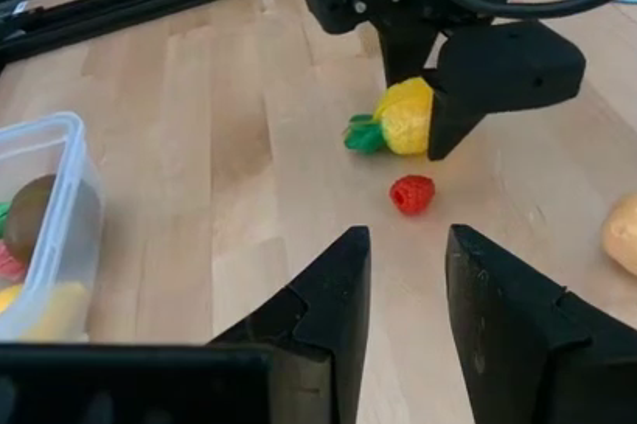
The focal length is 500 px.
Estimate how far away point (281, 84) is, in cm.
42.8
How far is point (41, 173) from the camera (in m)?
0.35
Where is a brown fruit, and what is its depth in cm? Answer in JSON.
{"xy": [27, 212], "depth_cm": 30.5}
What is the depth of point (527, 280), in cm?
7.8
